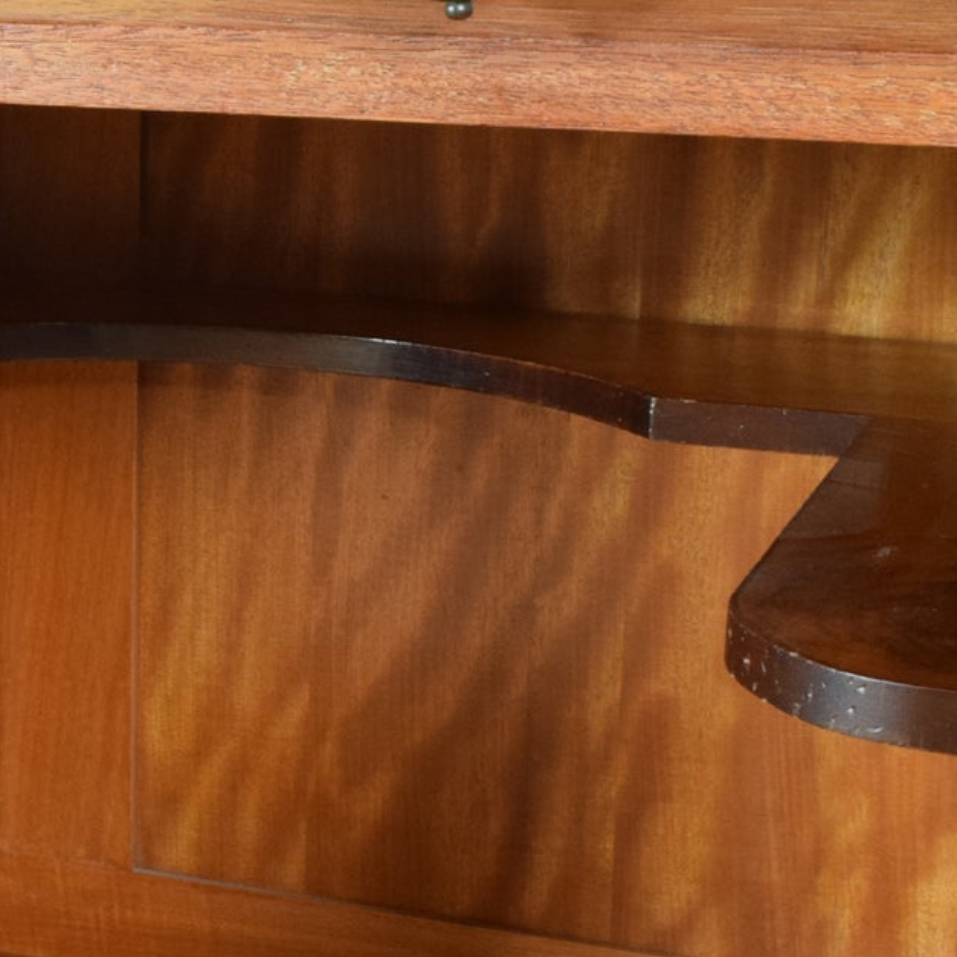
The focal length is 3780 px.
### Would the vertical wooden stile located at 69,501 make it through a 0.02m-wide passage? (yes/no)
No

